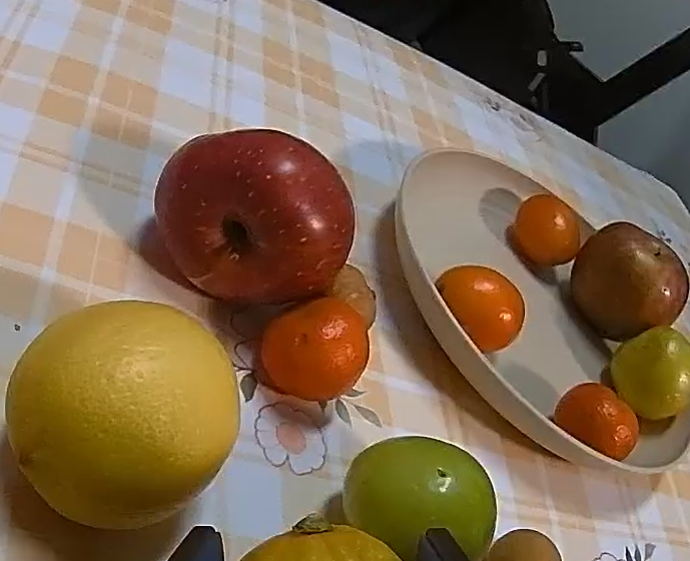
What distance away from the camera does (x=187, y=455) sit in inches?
6.46

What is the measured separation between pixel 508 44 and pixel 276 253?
45.40 inches

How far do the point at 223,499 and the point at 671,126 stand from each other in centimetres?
144.8

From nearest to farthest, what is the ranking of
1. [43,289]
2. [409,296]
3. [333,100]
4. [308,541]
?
[308,541]
[43,289]
[409,296]
[333,100]

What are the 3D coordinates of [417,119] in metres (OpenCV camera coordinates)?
(0.045, -0.101, 0.460)

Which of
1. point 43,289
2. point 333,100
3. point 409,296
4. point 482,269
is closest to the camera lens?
point 43,289

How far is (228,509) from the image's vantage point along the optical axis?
0.689 ft

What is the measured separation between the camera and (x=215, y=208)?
0.235 m

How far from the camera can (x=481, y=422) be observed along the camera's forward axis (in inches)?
11.82

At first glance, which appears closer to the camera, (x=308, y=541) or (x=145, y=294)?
(x=308, y=541)

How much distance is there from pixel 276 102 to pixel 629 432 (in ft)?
0.767

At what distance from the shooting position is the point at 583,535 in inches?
11.44

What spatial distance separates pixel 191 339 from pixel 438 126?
1.079ft

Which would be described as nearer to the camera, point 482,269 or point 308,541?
point 308,541

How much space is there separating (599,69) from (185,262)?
55.47 inches

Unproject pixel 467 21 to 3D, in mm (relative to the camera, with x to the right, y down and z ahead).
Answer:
(229, -487, 1336)

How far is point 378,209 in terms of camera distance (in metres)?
0.362

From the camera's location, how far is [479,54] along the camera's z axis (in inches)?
52.42

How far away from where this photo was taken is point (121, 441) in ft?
0.507

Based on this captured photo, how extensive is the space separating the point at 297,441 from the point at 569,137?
0.466 m

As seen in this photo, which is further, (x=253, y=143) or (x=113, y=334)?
(x=253, y=143)

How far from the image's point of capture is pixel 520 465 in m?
0.298

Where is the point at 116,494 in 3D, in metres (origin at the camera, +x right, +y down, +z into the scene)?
(-0.051, 0.047, 0.156)
